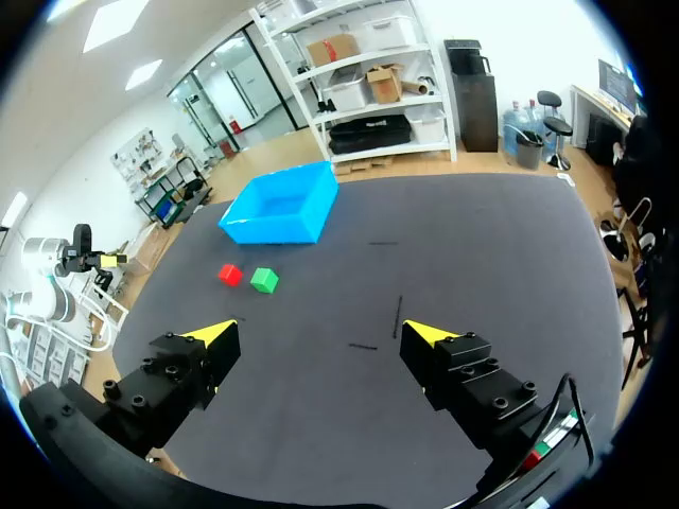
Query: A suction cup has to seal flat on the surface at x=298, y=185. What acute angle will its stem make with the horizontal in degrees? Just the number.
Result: 5
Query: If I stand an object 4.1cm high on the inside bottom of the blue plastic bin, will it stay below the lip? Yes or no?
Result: Yes.
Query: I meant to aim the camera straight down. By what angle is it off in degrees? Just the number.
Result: 43
